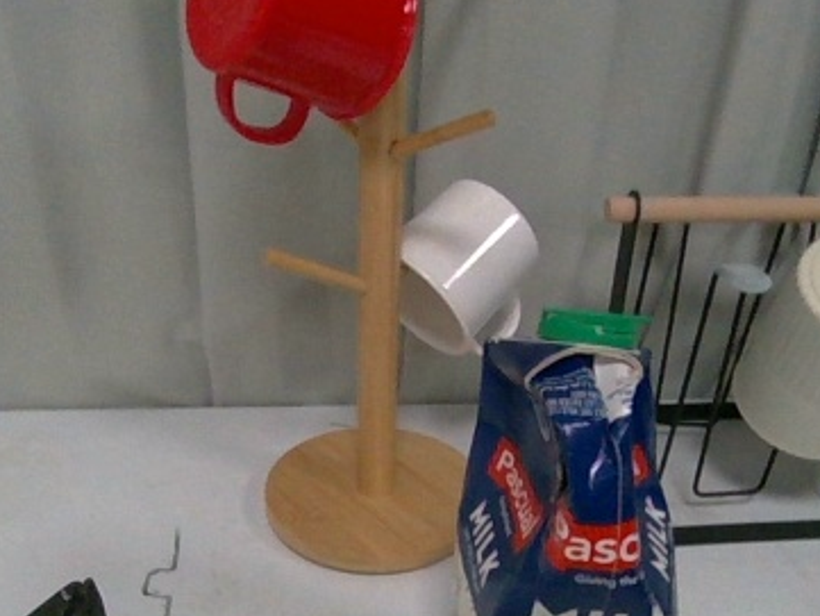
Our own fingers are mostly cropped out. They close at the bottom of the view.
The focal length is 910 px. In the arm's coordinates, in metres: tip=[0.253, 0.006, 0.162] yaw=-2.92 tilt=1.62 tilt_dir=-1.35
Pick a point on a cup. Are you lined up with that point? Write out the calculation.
Cup: at (298, 5)
Going straight down, the gripper lands: below the picture
Offset right in the picture ≈ -0.038 m
Offset up in the picture ≈ 0.278 m
Picture right, in the arm's axes = (cos(yaw), sin(yaw)) = (cos(-2.92), sin(-2.92)) = (-0.976, -0.220)
Picture up, in the arm's axes = (-sin(yaw), cos(yaw)) = (0.220, -0.976)
Move = offset right · picture right + offset up · picture up = -0.038 · (-0.976, -0.220) + 0.278 · (0.220, -0.976) = (0.098, -0.263) m
Target = tip + move = (0.253, 0.006) + (0.098, -0.263) = (0.351, -0.257) m
Length of the move = √(0.098² + (-0.263)²) = 0.281 m
Lined up (within 0.02 m)? 0.281 ≥ 0.02, so no
